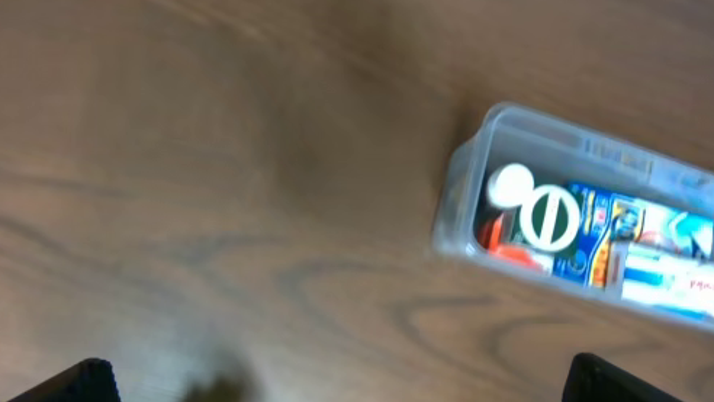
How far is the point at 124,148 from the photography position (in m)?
0.422

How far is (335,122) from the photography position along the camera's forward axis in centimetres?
46.9

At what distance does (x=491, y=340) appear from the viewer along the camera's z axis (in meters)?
0.470

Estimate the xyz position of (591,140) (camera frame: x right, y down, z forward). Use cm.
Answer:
(20.0, -5.2, 41.5)

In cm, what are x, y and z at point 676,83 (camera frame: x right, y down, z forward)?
(36.8, -13.5, 56.3)

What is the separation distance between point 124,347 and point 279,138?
23.5cm

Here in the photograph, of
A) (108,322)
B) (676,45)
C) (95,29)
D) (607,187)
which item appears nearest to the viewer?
(108,322)

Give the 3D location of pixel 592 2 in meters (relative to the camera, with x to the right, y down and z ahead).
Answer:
(0.268, -0.226, 0.555)

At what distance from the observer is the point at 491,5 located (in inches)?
20.71

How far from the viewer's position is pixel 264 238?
0.437 metres

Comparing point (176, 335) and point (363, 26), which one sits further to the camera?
point (363, 26)

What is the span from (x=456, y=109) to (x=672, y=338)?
337mm

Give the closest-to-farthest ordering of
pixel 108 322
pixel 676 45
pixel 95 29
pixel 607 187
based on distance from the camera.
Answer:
1. pixel 108 322
2. pixel 95 29
3. pixel 607 187
4. pixel 676 45

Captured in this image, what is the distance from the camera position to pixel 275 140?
453 millimetres

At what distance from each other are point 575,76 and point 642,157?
15.2 cm

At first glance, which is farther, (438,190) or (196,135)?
(438,190)

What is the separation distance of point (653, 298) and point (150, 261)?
46.4cm

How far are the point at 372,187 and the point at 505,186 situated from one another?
0.140m

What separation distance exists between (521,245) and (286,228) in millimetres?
212

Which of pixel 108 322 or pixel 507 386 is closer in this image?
pixel 108 322

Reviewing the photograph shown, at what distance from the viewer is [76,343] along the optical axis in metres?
0.389

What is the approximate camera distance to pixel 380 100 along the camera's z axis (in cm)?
48.2

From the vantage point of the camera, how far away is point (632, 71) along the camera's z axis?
0.553 metres
